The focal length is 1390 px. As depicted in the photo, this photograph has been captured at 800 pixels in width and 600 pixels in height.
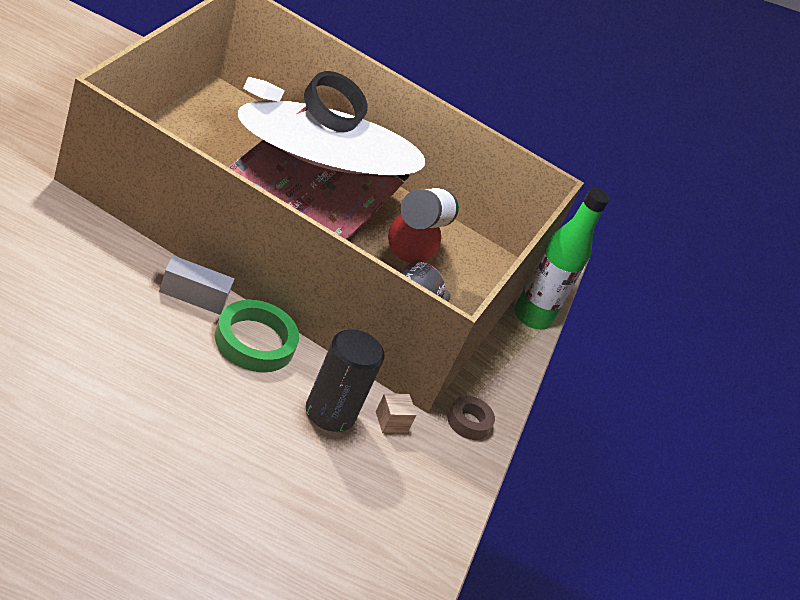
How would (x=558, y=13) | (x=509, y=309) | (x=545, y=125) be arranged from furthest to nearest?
(x=558, y=13)
(x=545, y=125)
(x=509, y=309)

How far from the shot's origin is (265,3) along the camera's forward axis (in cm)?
207.1

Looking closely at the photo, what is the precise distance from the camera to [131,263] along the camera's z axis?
1817 millimetres

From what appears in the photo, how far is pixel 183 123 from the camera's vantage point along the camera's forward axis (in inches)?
81.26

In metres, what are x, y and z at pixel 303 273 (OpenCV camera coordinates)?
(-0.123, -0.034, 1.772)

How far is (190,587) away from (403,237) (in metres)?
0.611

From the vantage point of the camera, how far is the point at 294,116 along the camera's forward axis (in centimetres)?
198.6

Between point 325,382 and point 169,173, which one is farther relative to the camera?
point 169,173

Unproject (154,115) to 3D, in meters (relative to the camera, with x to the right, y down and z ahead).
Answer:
(-0.363, -0.273, 2.055)

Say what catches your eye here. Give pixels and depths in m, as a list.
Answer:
- bottle (560,265): 1.915 m
- can (344,380): 1.656 m

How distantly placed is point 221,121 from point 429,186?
0.329 metres

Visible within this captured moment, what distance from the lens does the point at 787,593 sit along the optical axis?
3063 mm

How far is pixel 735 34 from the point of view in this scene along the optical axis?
16.452 feet

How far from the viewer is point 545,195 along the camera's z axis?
2022 mm

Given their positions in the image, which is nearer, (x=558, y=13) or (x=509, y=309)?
(x=509, y=309)

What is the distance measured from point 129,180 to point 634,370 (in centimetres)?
190.2

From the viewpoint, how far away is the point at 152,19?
386.0cm

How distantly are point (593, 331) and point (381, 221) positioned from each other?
61.22 inches
